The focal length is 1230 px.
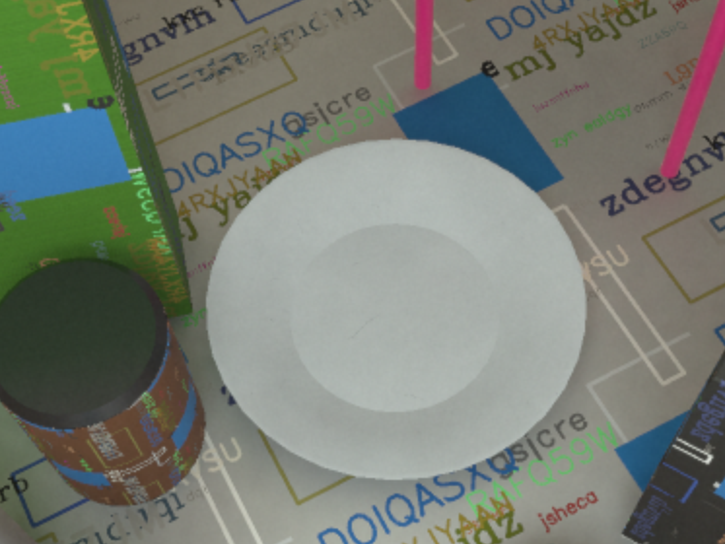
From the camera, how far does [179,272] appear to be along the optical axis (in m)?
0.566

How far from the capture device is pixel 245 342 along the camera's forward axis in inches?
22.69

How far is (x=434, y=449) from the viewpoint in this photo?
548 millimetres

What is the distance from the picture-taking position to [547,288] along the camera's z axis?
585 mm

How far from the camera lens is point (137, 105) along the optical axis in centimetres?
51.7

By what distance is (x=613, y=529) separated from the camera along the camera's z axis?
0.546 meters

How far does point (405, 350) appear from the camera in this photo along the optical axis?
58.4 centimetres

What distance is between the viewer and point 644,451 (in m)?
0.562
